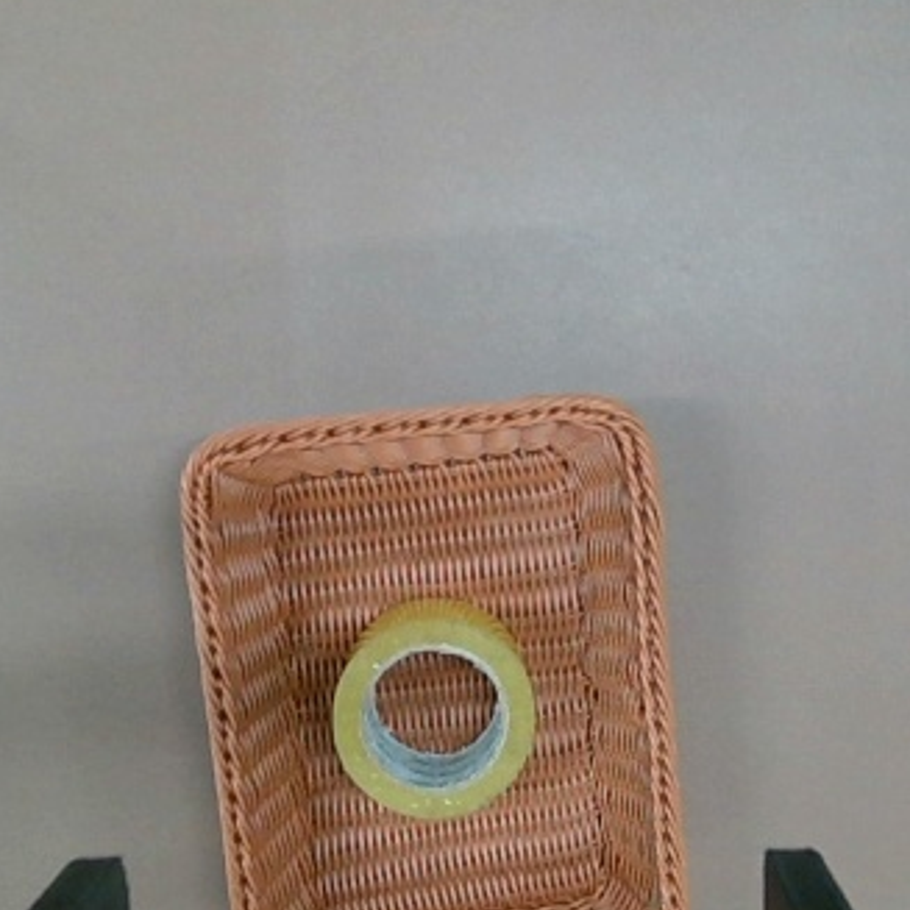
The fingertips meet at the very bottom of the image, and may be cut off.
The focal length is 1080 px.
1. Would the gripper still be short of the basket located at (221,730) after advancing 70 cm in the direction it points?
No
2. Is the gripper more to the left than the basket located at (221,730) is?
No
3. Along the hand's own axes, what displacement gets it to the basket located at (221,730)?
Left 14.2 cm / down 11.7 cm / forward 39.1 cm
